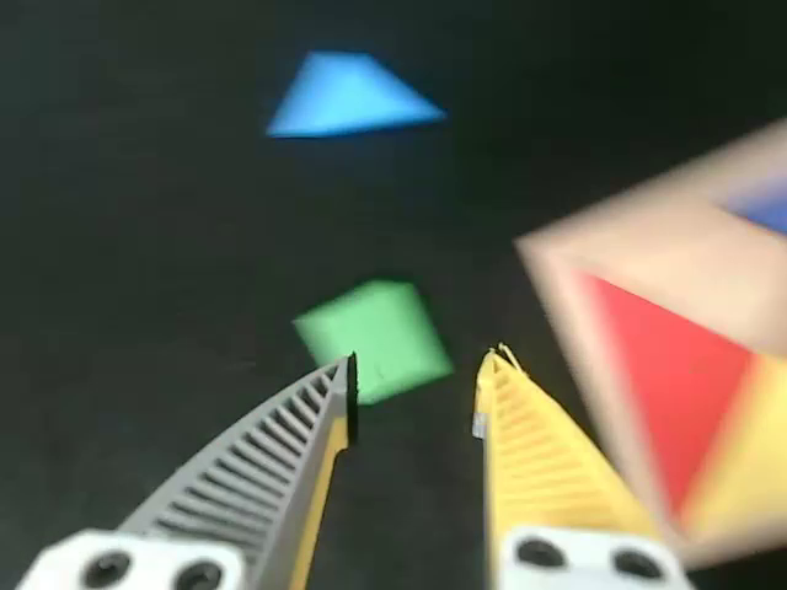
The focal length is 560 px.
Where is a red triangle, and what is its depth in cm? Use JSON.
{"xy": [684, 368], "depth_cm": 19.4}
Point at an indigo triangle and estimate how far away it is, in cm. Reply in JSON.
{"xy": [342, 92], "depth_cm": 18.6}
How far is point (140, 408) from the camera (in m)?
0.214
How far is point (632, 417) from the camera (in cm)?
19.8
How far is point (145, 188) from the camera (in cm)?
20.0
